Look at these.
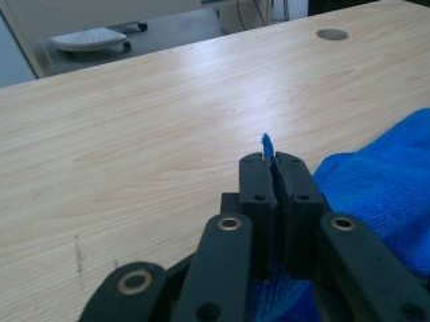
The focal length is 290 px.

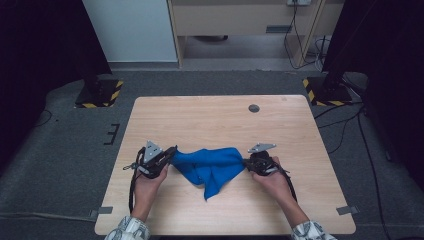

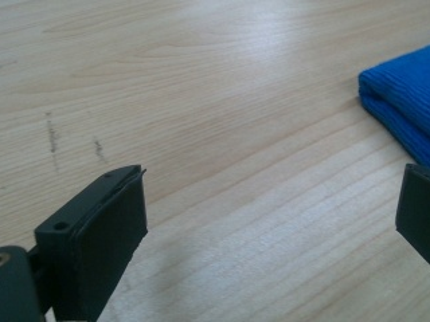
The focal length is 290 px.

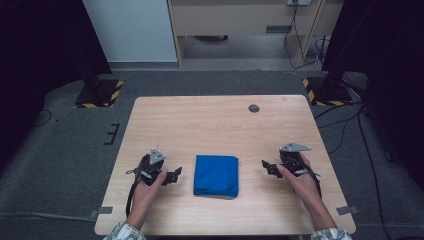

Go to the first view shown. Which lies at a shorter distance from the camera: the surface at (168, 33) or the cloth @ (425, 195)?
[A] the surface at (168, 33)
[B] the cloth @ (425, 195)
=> [B]
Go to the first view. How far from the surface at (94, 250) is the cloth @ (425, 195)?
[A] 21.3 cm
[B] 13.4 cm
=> [A]
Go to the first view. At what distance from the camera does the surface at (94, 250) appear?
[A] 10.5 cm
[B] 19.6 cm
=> [B]
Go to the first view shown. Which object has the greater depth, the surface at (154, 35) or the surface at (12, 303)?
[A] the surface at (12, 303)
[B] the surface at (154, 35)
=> [B]
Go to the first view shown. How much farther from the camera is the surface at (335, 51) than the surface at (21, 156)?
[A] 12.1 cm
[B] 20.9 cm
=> [A]
